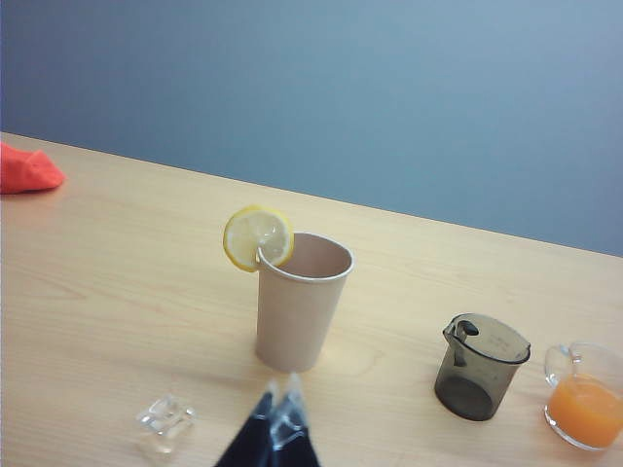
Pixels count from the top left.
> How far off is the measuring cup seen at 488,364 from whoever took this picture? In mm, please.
The measuring cup seen at 488,364 appears at a camera distance of 313 mm.
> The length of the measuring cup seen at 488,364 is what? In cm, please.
Tip to tip, the measuring cup seen at 488,364 measures about 7.9 cm.
